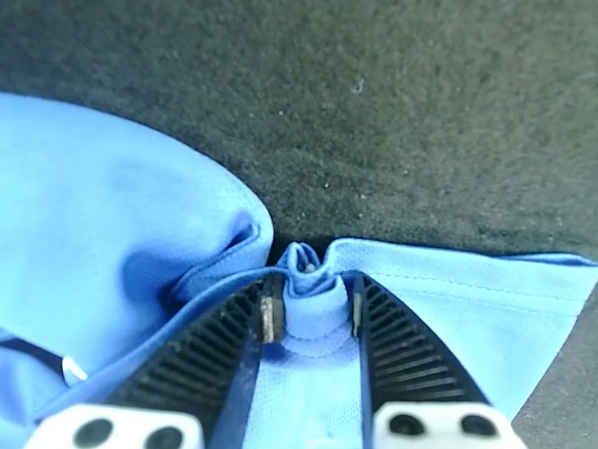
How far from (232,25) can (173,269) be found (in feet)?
0.21

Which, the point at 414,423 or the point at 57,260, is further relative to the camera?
the point at 57,260

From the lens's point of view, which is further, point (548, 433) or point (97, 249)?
point (548, 433)

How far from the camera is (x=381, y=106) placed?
101mm

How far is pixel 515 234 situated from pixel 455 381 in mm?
53

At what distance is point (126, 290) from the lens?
0.11m

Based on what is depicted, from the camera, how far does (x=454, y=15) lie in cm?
8.8

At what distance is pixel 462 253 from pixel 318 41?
0.07 m

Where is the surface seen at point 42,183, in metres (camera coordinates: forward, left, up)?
(0.098, 0.057, 0.009)

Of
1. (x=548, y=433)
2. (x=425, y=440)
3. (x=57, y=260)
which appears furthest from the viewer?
(x=548, y=433)

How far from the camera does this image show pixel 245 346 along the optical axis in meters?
0.10

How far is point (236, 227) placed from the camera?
4.67 inches

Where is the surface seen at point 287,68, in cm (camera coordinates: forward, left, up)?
(9.8, 0.3, 3.5)

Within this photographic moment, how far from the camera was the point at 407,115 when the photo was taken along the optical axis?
10.2 centimetres

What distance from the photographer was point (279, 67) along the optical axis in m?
0.10

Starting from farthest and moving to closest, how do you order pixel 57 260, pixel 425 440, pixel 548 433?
1. pixel 548 433
2. pixel 57 260
3. pixel 425 440

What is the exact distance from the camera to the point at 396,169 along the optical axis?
0.364 ft

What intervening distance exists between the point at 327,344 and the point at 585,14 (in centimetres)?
10.3

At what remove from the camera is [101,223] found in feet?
0.34

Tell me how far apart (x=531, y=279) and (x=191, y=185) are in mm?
98

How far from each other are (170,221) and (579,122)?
101 mm

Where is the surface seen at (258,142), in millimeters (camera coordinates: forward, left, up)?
(110, 10, 21)

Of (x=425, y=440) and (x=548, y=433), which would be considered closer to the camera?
(x=425, y=440)
